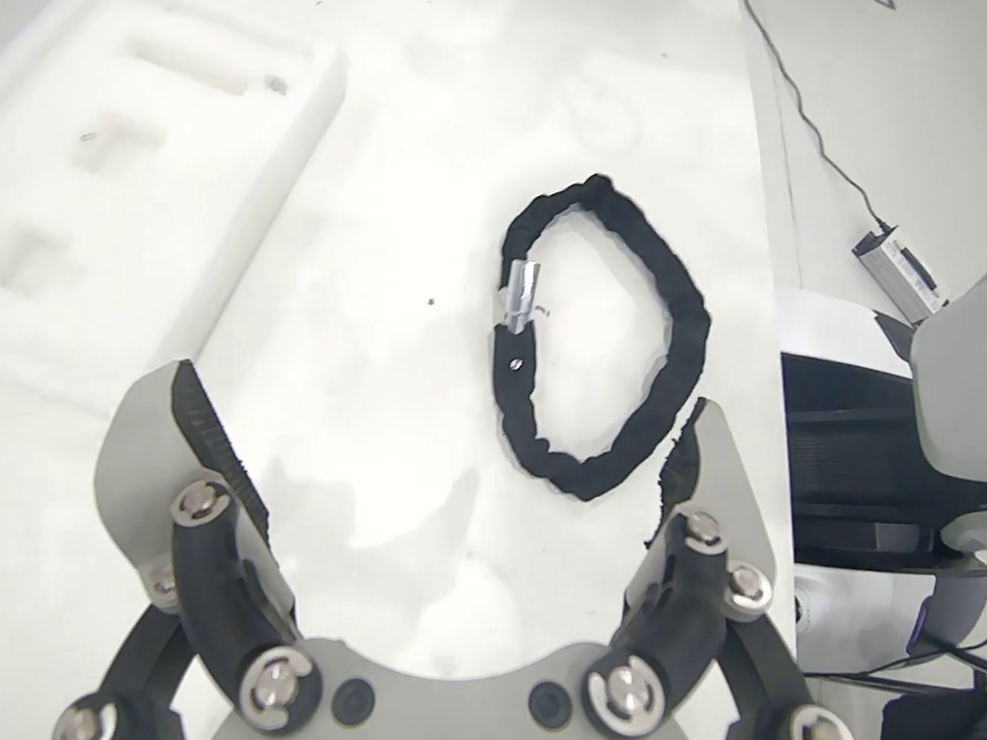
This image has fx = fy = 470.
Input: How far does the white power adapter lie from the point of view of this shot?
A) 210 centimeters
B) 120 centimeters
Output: B)
